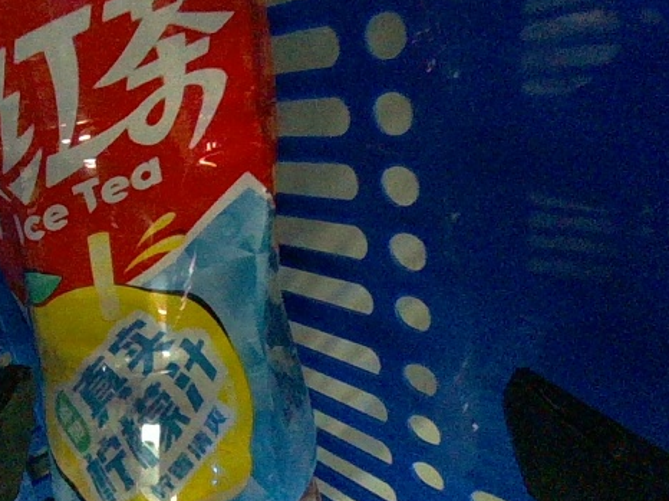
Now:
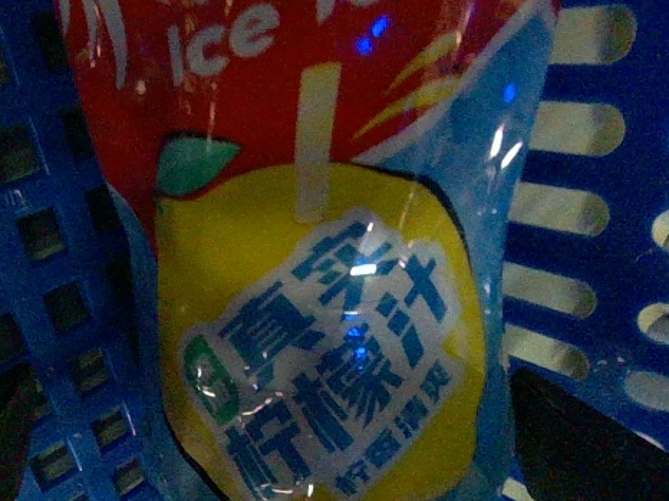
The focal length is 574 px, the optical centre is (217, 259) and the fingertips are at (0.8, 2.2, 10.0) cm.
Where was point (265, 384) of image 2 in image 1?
[104, 423]
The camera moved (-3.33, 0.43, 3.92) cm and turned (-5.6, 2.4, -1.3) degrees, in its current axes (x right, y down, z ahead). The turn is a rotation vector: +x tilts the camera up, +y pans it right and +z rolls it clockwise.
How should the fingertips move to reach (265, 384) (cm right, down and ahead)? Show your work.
In image 1: (104, 423)
Lens distortion: small
Without the rotation = (104, 423) rotated by (5.6, -2.4, 1.3) degrees = (79, 362)
Shift in x = 79 - 265 = -186 px
Pixels from centre = 79 - 217 = -138 px
Depth = (focal length × move right - pixels from centre × move ahead) / shift = (574 × (-3.33) - (-138) × 3.92) / (-186) = (-1911.42 - (-540.96)) / (-186) = -1370.46 / (-186) = 7.4 cm
Right of the camera = (x - centre x) × depth / focal length = (265 - 217) × 7.4 / 574 = 0.6 cm
Down from the camera = (y - centre y) × depth / focal length = (384 - 259) × 7.4 / 574 = 1.6 cm
From the fingertips = (right, down, depth) - fingertips = (0.6, 1.6, 7.4) - (0.8, 2.2, 10.0) = (-0.2, -0.6, -2.6) cm
Between the fingers? no
